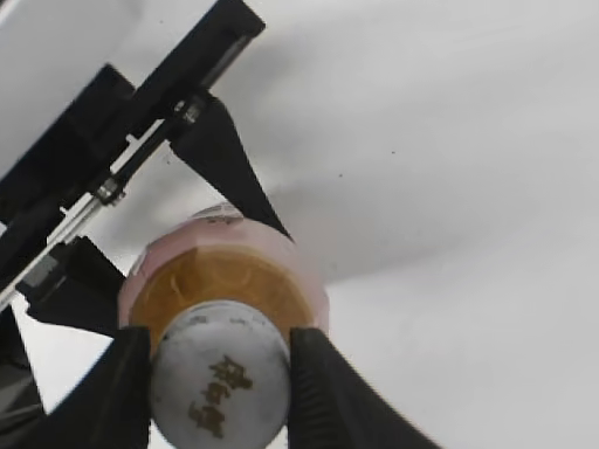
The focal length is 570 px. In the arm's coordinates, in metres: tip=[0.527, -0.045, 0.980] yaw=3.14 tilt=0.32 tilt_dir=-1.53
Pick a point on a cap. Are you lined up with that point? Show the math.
Cap: at (219, 382)
Spot straight below the gripper: (221, 372)
Gap right in the image ≈ -0.001 m
Gap up in the image ≈ 0.006 m
Image right, in the arm's axes = (cos(yaw), sin(yaw)) = (cos(3.14), sin(3.14)) = (-1.000, 0.002)
Image up, in the arm's axes = (-sin(yaw), cos(yaw)) = (-0.002, -1.000)
Move = gap right × image right + gap up × image up = -0.001 × (-1.000, 0.002) + 0.006 × (-0.002, -1.000) = (0.001, -0.006) m
Goal = tip + move = (0.527, -0.045) + (0.001, -0.006) = (0.528, -0.051) m
Length of the move = √(0.001² + (-0.006)²) = 0.006 m
Lined up (within 0.02 m)? 0.006 < 0.02, so yes
